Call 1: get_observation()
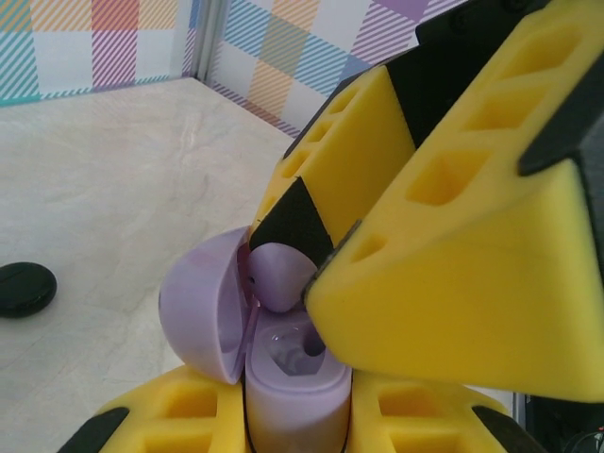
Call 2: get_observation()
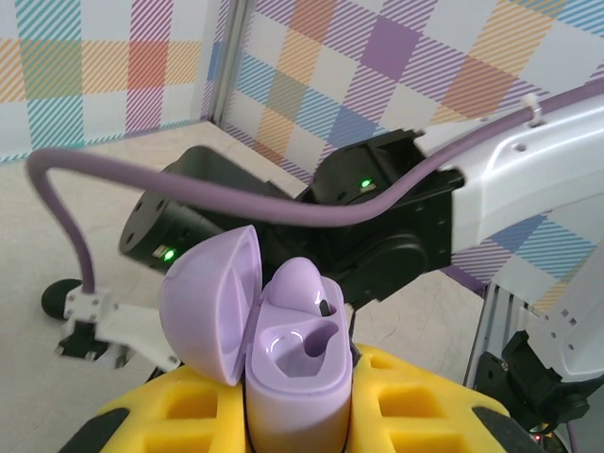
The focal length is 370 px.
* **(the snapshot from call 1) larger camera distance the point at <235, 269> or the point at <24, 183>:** point at <24, 183>
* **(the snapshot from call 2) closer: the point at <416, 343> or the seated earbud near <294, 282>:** seated earbud near <294, 282>
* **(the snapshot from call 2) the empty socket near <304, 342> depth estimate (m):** 0.079
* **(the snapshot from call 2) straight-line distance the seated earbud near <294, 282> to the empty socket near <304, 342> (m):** 0.014
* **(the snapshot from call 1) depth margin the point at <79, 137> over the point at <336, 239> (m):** 0.384
